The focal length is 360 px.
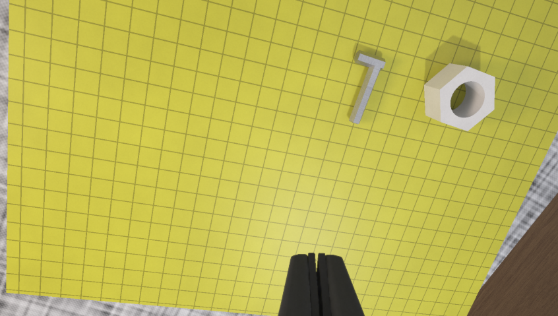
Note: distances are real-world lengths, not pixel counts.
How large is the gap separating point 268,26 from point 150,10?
0.234ft

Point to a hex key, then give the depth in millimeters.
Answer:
(368, 82), 241 millimeters

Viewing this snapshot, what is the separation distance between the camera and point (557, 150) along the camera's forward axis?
0.953 feet

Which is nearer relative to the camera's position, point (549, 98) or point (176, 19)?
point (176, 19)

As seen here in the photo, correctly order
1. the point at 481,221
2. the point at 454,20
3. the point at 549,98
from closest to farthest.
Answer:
the point at 454,20 < the point at 549,98 < the point at 481,221

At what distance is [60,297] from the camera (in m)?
0.27

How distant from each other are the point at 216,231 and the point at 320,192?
83mm

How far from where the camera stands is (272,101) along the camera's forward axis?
9.60 inches

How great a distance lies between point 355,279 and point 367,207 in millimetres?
67

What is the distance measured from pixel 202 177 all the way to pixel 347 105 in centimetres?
11.3

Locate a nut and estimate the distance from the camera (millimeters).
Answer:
[472, 100], 254 millimeters

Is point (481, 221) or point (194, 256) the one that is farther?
point (481, 221)

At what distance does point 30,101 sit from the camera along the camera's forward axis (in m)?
0.22

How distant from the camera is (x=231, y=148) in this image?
0.25m

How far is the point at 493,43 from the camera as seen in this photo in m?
0.25

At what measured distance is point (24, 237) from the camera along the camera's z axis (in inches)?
9.90

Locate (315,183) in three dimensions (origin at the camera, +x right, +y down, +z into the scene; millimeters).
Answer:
(27, 19, 269)

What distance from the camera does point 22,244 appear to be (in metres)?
0.25

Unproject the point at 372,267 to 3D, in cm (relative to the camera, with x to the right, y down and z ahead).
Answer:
(7.8, 9.2, 30.3)
